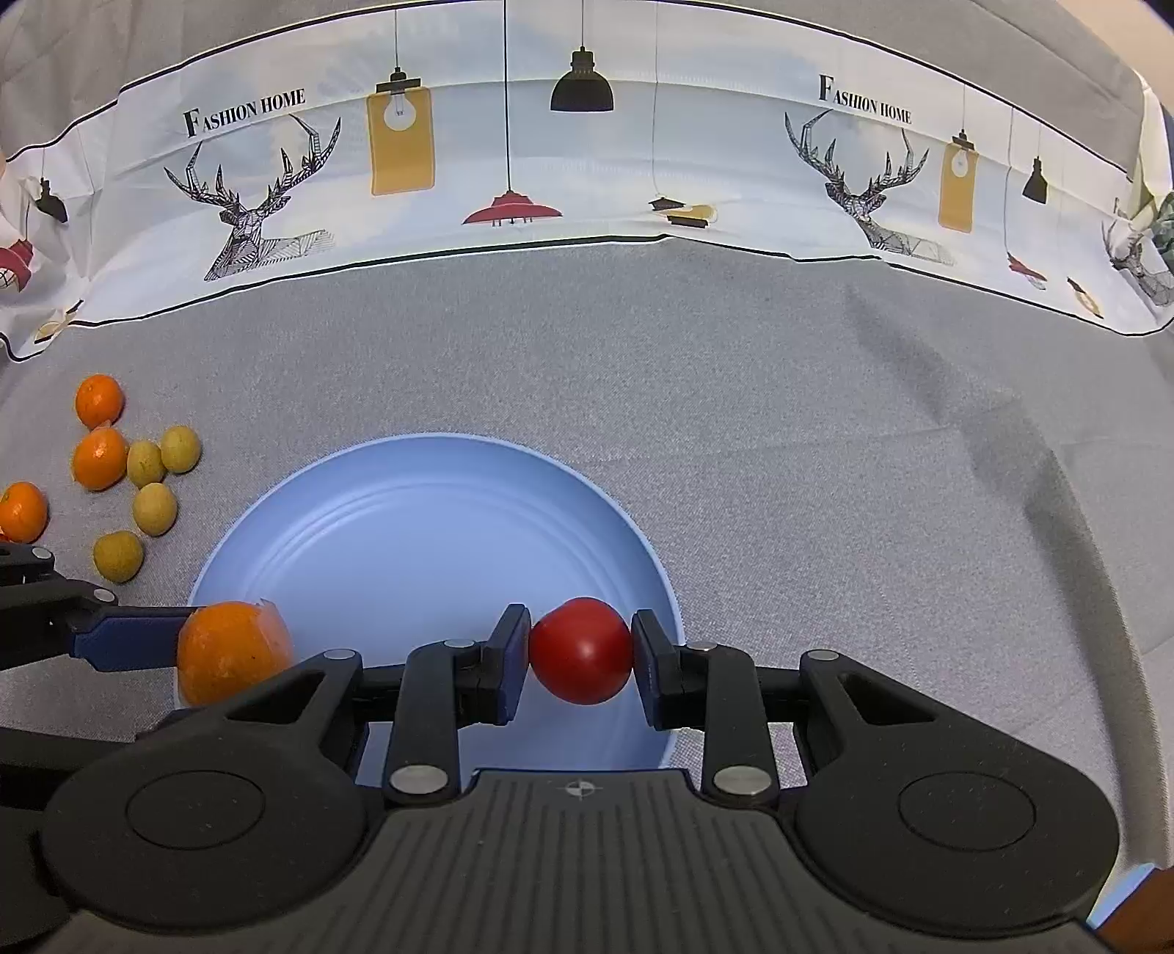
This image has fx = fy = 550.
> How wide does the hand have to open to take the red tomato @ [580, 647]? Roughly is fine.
~3 cm
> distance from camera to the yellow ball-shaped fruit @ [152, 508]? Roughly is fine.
~22 cm
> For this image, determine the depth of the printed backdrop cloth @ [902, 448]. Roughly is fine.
~29 cm
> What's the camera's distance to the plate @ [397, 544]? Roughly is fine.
~23 cm
